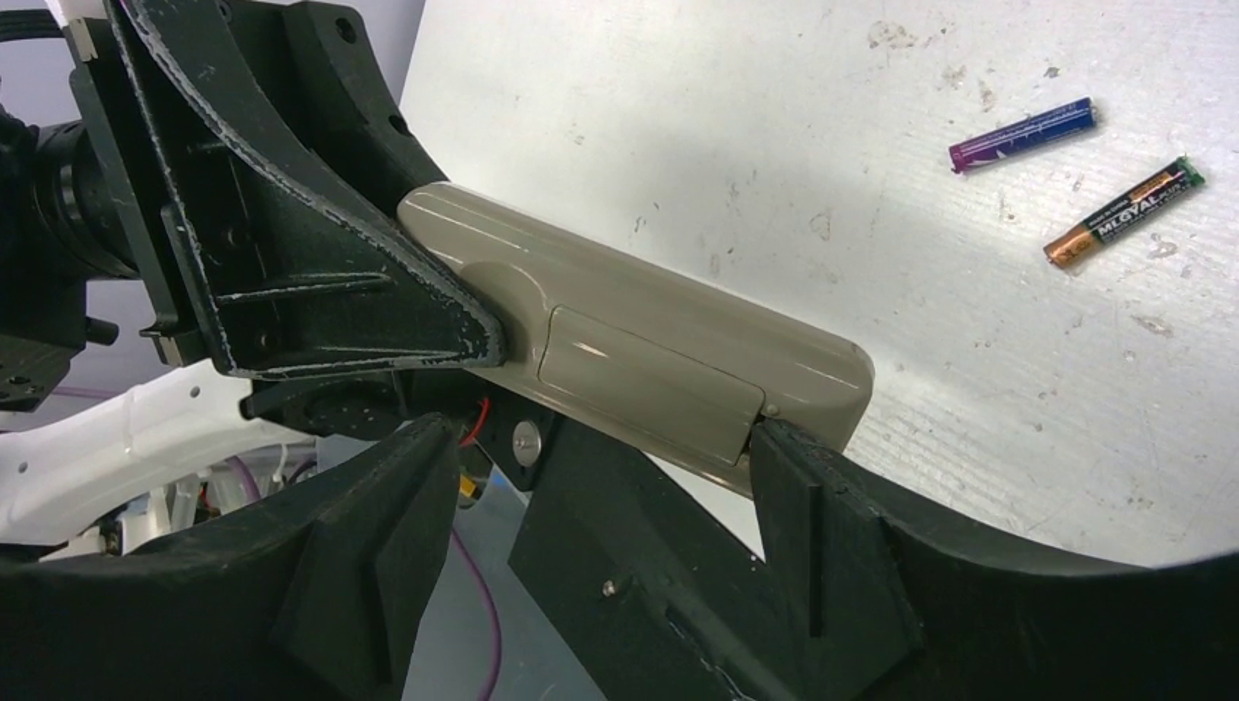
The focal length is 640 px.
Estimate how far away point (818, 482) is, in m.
0.102
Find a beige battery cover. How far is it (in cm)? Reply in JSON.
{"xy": [647, 354], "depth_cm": 15.2}
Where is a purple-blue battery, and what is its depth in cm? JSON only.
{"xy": [1068, 120], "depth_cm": 20.5}
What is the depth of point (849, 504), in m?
0.091
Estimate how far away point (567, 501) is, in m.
0.389
